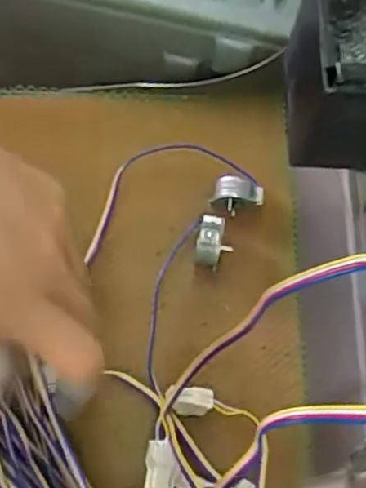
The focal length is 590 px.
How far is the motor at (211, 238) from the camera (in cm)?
34.0
